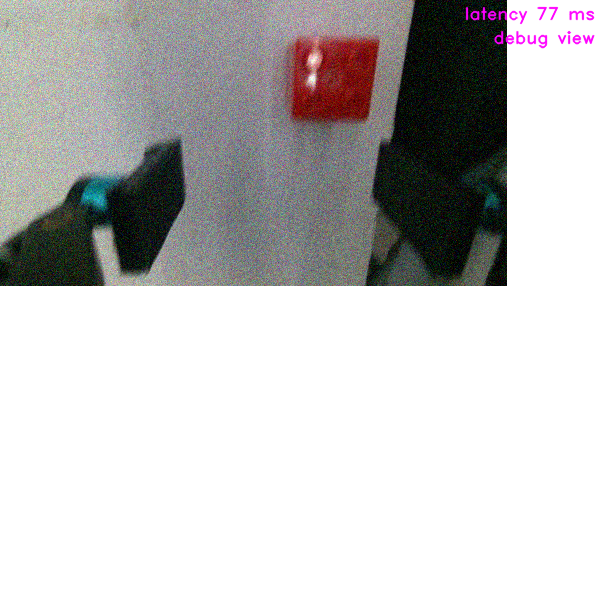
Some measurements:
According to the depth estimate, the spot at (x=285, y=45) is 14 cm from the camera.
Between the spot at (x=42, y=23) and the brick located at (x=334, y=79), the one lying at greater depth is the spot at (x=42, y=23).
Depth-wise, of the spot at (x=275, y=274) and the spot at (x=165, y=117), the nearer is the spot at (x=165, y=117).
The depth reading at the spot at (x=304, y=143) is 15 cm.
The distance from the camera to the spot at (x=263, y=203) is 16 cm.
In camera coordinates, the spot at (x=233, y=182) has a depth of 16 cm.
